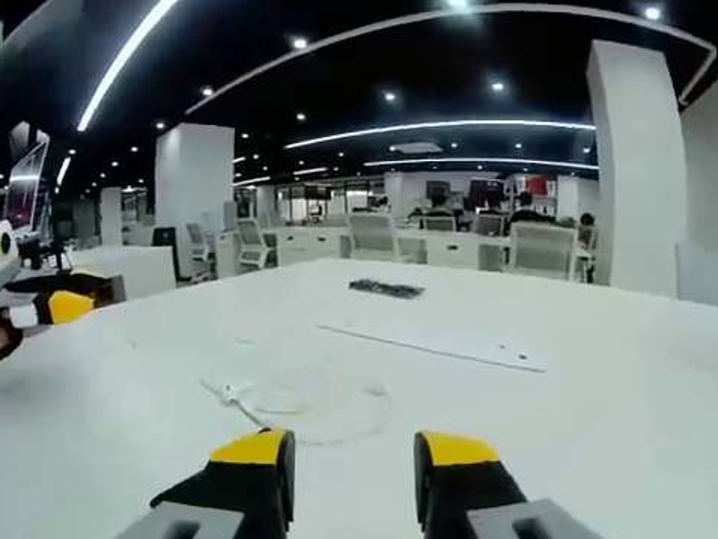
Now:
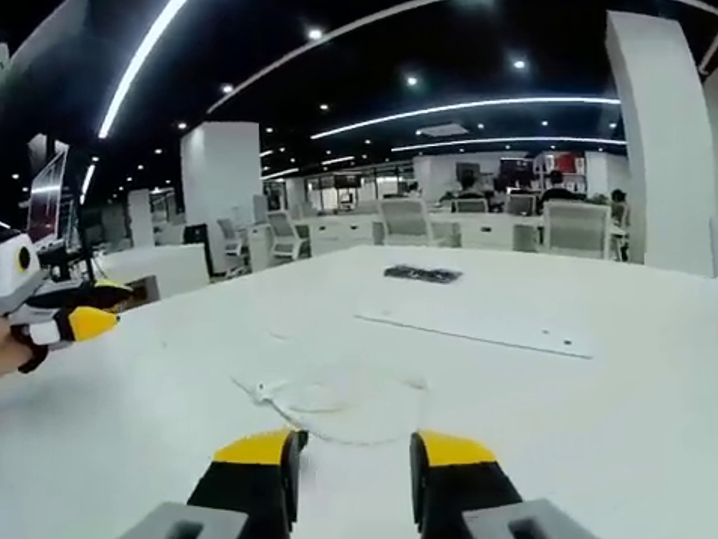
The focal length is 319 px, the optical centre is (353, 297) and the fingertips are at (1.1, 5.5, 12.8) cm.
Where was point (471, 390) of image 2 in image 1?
[429, 398]
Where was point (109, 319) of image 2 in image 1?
[86, 305]
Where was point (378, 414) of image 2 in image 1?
[340, 418]
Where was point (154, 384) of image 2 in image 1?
[121, 383]
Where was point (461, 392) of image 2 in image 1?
[419, 399]
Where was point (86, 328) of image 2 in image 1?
[64, 312]
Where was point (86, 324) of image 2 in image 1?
[64, 308]
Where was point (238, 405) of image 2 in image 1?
[206, 406]
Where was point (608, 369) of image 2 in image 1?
[567, 383]
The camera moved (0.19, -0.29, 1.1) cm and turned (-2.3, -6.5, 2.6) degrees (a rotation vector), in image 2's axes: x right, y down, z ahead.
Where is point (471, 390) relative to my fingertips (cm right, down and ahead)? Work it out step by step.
Same point in image 1: (429, 398)
Lens distortion: small
Corrected for the turn = (429, 398) rotated by (2.3, 6.5, -2.6) degrees = (472, 383)
Disparity in y = 383 − 390 = -7 px, too small to triangulate
Estimated depth ≈ 23.1 cm
Right of the camera ≈ 9.3 cm
Down from the camera ≈ 7.4 cm
Offset = (right, down, depth) − fingertips = (9.3, 7.4, 23.1) − (1.1, 5.5, 12.8) = (8.2, 1.9, 10.3) cm
Between the fingers? no
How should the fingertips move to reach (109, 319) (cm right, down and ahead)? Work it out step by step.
Same point in image 1: (86, 305)
Lens distortion: too large to triangulate
Estimated depth ≈ 22.0 cm
Right of the camera ≈ -21.6 cm
Down from the camera ≈ 2.0 cm
Offset = (right, down, depth) − fingertips = (-21.6, 2.0, 22.0) − (1.1, 5.5, 12.8) = (-22.7, -3.5, 9.2) cm
Between the fingers? no
